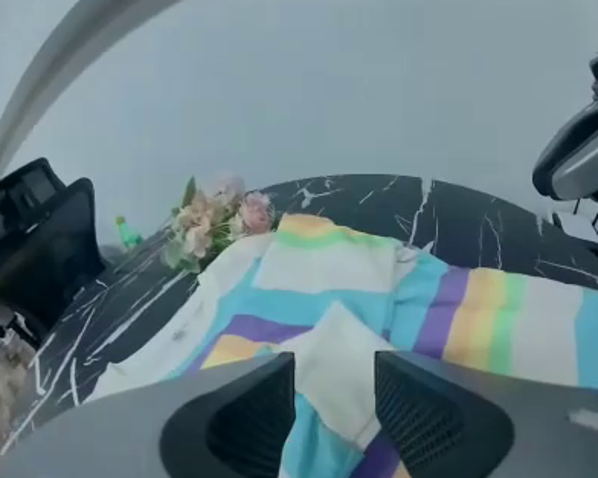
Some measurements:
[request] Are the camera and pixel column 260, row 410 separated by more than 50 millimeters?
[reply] Yep.
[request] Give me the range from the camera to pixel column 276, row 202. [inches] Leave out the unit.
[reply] 17.4
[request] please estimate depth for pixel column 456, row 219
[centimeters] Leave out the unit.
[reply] 26.8
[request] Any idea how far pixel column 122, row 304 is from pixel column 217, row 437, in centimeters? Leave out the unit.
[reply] 34.6
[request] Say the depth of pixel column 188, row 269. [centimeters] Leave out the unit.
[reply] 31.3
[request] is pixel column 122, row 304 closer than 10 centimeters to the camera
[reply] Nope.
